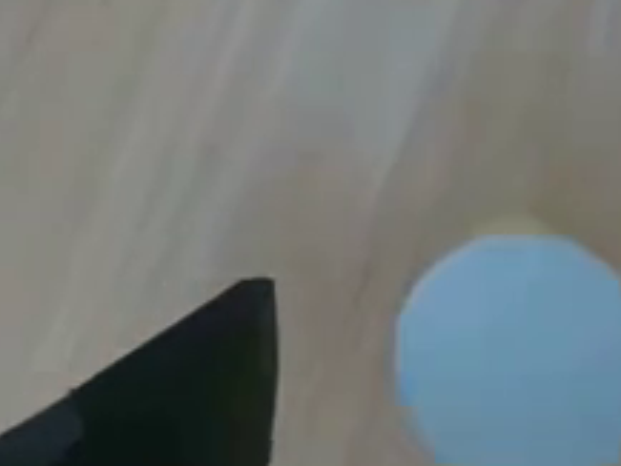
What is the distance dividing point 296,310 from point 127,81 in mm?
49

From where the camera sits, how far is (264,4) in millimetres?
156

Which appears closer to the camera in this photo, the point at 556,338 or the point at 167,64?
the point at 556,338

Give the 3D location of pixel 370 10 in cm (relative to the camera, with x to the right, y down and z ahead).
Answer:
(1.0, -3.7, 15.2)

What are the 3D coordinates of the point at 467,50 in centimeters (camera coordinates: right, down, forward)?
(2.6, -3.0, 15.0)

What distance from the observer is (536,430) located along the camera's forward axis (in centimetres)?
9.4

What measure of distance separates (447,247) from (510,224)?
1.1 cm

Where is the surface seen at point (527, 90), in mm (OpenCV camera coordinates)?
(36, -24, 149)

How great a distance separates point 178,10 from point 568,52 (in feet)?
0.22

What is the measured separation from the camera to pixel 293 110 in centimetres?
15.7

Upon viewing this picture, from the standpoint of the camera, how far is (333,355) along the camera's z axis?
0.526ft

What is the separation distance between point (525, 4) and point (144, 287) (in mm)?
81

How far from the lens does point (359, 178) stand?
0.511ft

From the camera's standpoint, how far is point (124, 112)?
163 mm

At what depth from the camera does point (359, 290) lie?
0.16 m

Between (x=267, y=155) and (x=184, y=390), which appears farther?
(x=267, y=155)

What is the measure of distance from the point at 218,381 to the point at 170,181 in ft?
0.27

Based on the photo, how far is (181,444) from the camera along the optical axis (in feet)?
0.25

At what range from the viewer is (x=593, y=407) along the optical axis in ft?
0.30

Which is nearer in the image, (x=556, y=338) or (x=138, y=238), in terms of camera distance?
(x=556, y=338)

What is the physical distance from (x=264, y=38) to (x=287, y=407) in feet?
0.21
